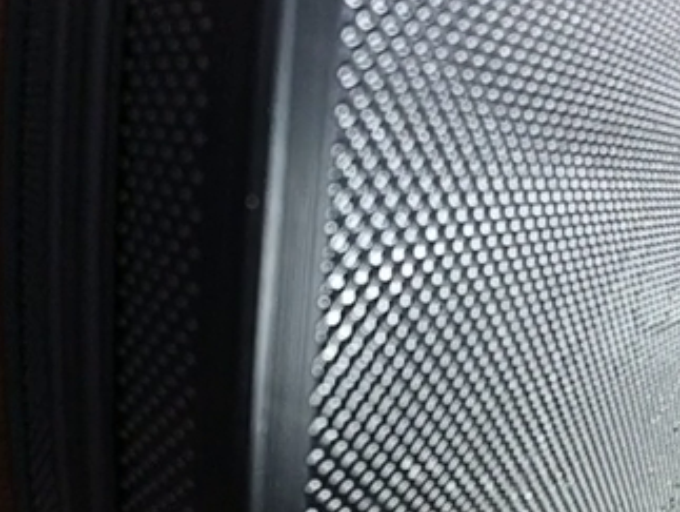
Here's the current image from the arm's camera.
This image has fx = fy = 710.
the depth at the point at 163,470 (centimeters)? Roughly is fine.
7 centimeters
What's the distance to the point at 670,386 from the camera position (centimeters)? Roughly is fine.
14 centimeters
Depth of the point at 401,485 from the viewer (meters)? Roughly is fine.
0.08 meters
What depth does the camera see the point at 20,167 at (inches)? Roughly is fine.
3 inches
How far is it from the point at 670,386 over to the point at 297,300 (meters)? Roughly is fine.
0.11 meters
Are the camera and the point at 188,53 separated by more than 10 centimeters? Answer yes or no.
no
